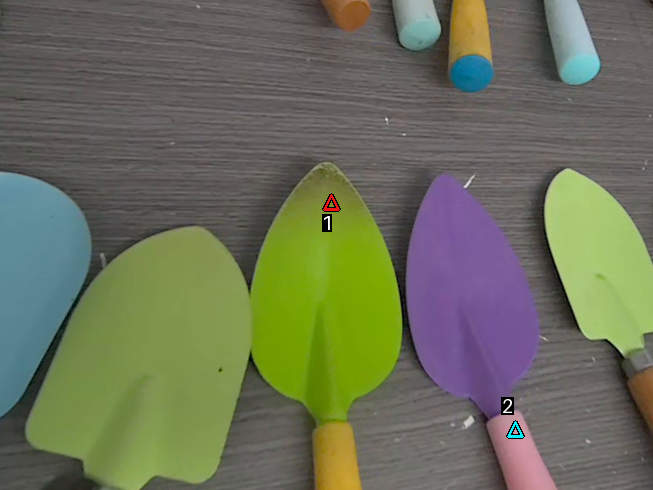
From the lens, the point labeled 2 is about 11 inches away.
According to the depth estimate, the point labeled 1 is 11 inches from the camera.
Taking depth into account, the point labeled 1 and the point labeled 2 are 5 inches apart.
